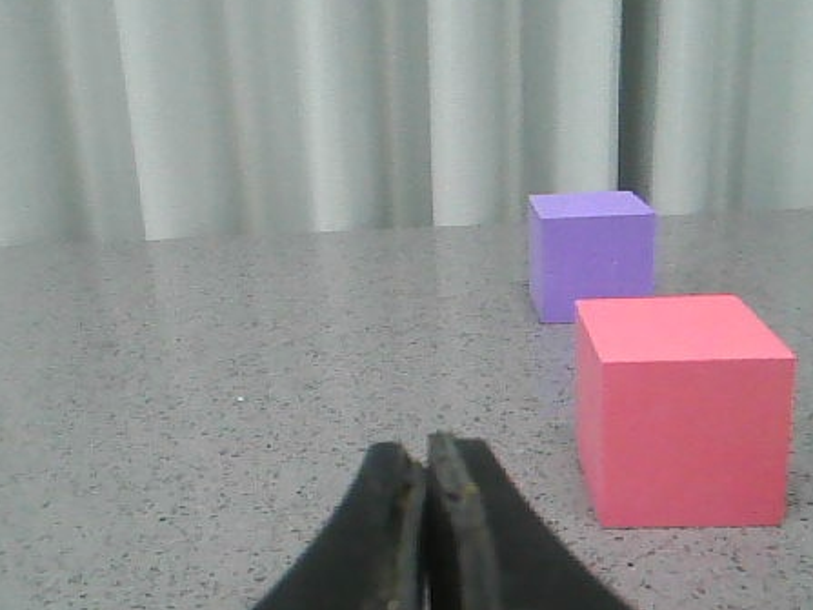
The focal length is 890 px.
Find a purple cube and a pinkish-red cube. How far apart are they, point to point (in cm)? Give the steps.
Purple cube: at (593, 237), depth ≈ 47.1 cm
Pinkish-red cube: at (682, 377), depth ≈ 28.1 cm
Gap in the image plane ≈ 5.7 cm
Depth gap = 47.1 - 28.1 = 19.0 cm
Total distance = √(gap in the image plane² + depth gap²) = √(5.7² + 19.0²) = 19.8 cm
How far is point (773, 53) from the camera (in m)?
0.705
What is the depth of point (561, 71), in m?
0.690
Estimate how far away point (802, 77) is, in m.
0.701
